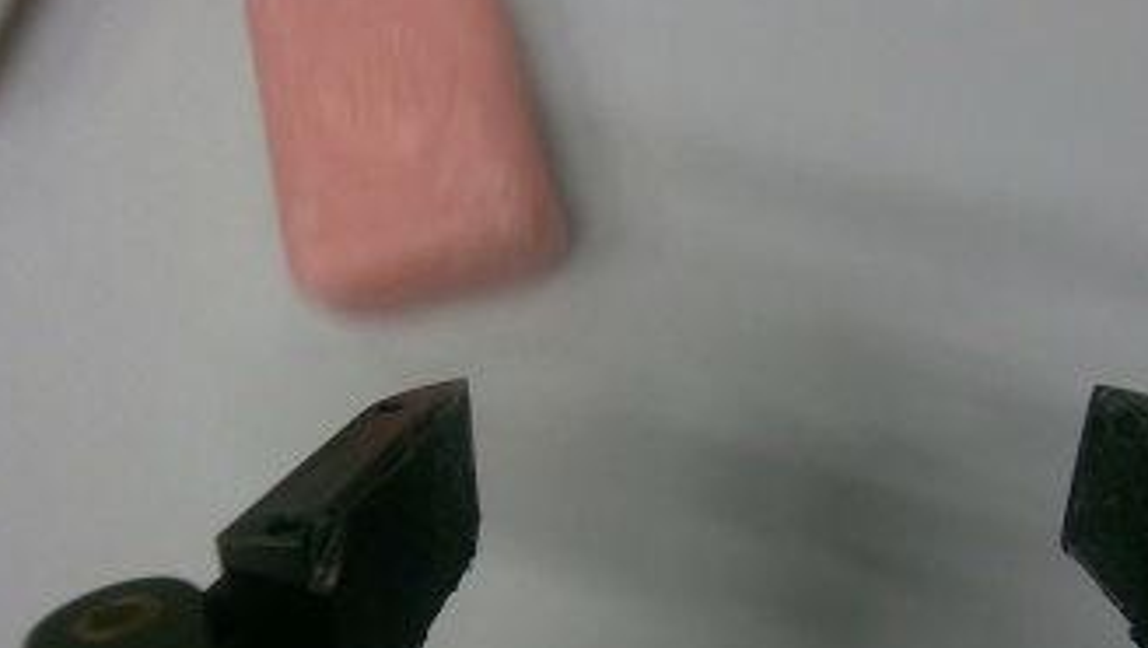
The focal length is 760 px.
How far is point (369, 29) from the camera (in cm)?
15.3
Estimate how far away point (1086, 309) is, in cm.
16.7
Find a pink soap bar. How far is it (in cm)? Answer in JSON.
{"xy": [414, 190], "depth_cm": 14.5}
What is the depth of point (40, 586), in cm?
16.1
